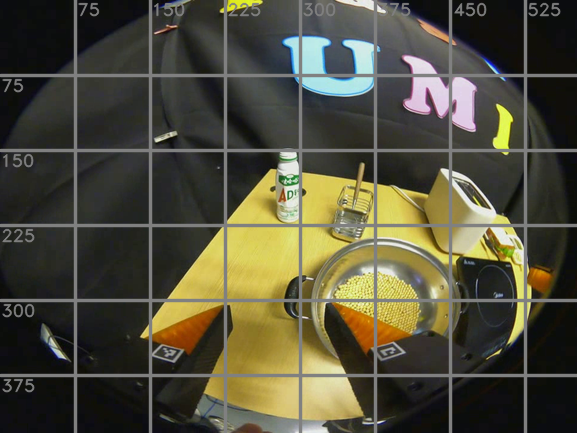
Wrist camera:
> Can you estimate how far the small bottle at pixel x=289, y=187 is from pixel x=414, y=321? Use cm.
40.7
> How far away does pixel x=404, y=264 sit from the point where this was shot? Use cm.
33.2
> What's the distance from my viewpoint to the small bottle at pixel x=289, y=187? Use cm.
41.8
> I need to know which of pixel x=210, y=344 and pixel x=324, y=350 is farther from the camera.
pixel x=324, y=350
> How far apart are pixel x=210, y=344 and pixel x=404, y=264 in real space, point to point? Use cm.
37.7
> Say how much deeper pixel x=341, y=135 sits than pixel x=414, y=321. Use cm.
40.0
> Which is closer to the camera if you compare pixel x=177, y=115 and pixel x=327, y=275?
pixel x=327, y=275
